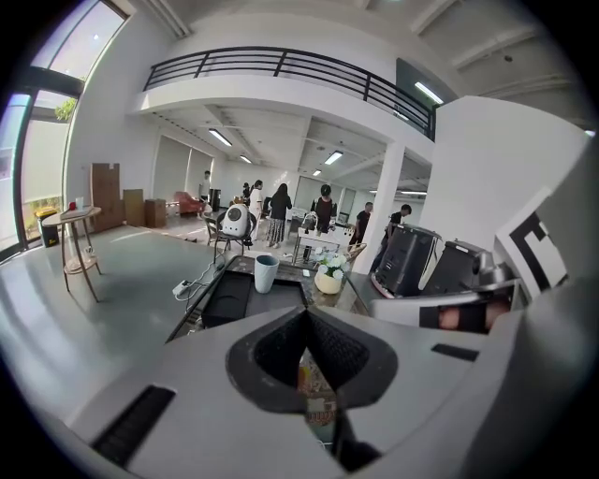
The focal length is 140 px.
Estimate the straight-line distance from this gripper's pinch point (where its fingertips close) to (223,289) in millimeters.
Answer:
407

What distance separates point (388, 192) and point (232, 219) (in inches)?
92.65

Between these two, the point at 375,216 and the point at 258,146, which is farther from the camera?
the point at 258,146

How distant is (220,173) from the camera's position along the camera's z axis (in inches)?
183.74

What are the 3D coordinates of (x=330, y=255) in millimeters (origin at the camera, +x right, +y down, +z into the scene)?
(127, 71, 599)

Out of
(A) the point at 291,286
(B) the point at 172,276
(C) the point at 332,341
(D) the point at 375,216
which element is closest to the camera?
(C) the point at 332,341

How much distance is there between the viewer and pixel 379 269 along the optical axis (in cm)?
201.9

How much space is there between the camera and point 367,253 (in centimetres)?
228.1

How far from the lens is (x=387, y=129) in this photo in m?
1.727

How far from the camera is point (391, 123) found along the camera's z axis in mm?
1691

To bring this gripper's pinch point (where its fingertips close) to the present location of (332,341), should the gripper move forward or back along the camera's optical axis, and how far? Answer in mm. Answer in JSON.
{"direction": "back", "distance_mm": 35}

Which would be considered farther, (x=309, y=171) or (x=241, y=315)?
(x=309, y=171)

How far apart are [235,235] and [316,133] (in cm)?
285.1

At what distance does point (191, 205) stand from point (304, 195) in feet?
12.686

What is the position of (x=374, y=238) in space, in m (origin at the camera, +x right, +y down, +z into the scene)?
(1.233, -0.021, 2.215)

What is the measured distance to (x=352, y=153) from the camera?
340.8cm

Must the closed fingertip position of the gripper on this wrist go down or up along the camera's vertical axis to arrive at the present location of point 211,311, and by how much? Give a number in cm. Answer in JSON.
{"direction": "down", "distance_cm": 13.9}

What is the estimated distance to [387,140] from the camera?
1.878 m

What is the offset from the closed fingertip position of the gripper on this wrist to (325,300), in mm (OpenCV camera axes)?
(88, 194, 426)

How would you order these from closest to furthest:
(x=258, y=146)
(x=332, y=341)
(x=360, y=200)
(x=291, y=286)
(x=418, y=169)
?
1. (x=332, y=341)
2. (x=291, y=286)
3. (x=418, y=169)
4. (x=258, y=146)
5. (x=360, y=200)

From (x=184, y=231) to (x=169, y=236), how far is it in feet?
2.229

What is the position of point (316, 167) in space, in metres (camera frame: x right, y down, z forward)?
(0.542, -2.503, 4.615)

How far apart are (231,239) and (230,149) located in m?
4.797

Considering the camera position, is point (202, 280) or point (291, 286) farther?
point (202, 280)

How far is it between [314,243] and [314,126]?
8.033ft

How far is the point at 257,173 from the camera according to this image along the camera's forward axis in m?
4.770

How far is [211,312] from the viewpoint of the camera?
1.035ft
